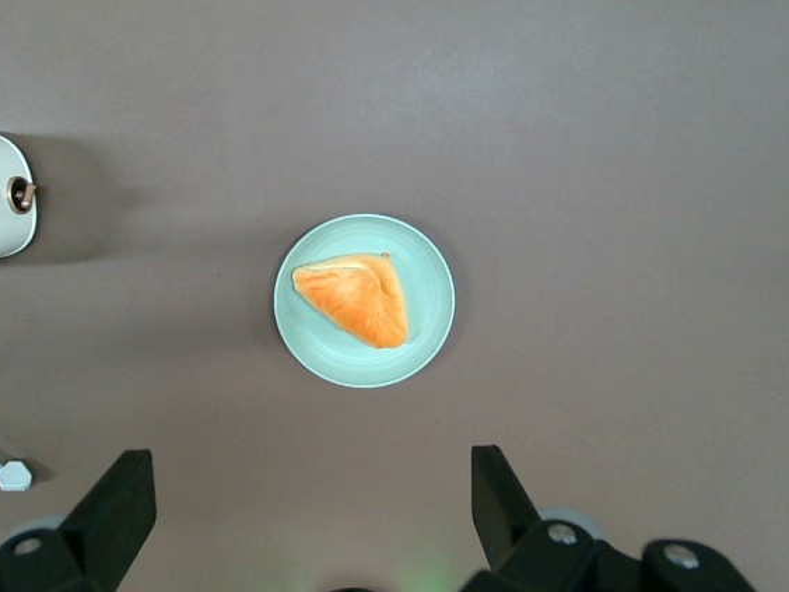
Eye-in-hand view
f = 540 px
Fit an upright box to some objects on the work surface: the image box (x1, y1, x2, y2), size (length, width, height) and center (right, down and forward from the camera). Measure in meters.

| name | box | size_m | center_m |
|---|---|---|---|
| light green plate | [274, 214, 455, 388] | [0.194, 0.194, 0.022] | [-0.033, 0.007, 0.608] |

